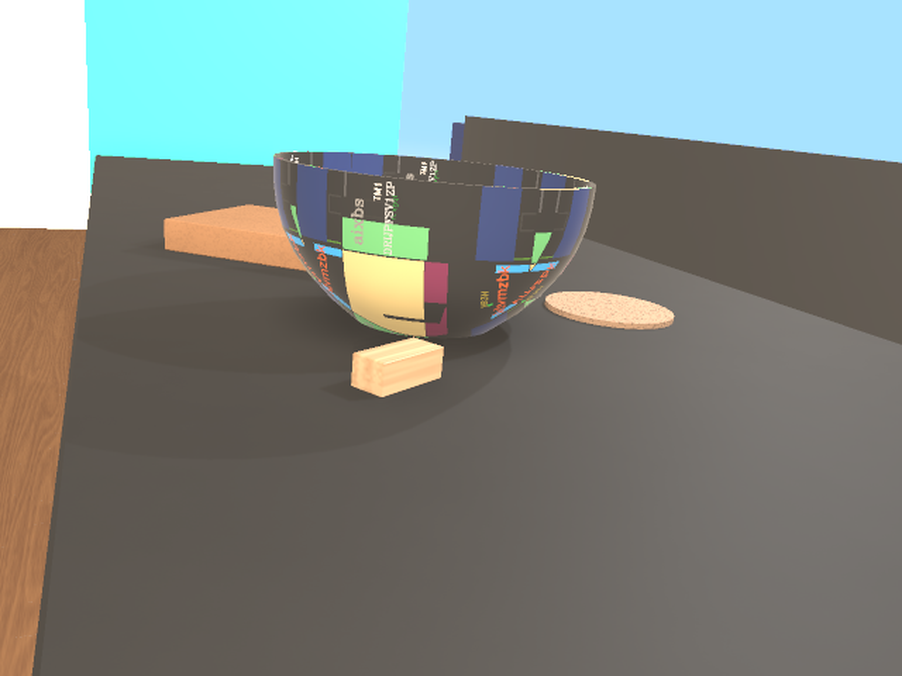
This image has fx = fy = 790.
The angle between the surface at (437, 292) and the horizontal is 55°.
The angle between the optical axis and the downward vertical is 74°.
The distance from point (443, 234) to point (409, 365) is 0.075m.
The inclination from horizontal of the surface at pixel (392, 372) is 90°.
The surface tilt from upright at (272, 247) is 0°.
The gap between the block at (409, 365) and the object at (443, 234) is 0.032m.
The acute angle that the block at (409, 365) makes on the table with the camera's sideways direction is 52°.
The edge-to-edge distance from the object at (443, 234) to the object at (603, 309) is 0.038m.
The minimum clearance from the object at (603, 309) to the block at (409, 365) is 0.179m.
